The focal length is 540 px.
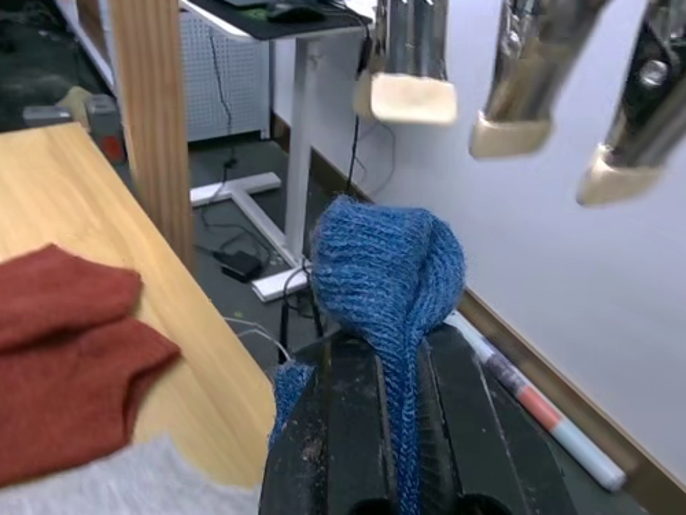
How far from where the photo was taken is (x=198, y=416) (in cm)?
28.8

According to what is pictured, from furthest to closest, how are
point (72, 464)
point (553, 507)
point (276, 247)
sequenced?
point (276, 247) > point (72, 464) > point (553, 507)

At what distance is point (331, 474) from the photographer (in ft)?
0.20

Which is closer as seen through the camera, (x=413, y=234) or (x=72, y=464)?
(x=413, y=234)

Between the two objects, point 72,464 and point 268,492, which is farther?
point 72,464

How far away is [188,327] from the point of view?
33.7 cm

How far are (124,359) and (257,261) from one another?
44.43 inches

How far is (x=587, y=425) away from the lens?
1.12 meters

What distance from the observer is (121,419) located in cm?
27.3

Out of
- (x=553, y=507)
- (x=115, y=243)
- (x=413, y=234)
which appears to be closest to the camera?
(x=553, y=507)

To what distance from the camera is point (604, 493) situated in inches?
42.29

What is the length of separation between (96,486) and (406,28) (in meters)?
0.24

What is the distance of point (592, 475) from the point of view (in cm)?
109.4

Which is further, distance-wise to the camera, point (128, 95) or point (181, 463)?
point (128, 95)

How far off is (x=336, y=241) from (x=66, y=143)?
49.1cm

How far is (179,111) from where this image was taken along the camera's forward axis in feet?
1.54

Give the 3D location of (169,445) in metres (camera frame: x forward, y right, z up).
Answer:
(0.271, -0.089, -0.097)

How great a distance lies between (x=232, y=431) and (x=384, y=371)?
0.23 meters

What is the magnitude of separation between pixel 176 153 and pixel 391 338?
0.45 meters

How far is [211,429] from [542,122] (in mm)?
225

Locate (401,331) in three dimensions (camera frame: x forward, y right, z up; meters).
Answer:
(0.087, 0.009, -0.012)

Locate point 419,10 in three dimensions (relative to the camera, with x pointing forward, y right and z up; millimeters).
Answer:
(135, 19, 62)

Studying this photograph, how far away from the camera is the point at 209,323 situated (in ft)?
1.12
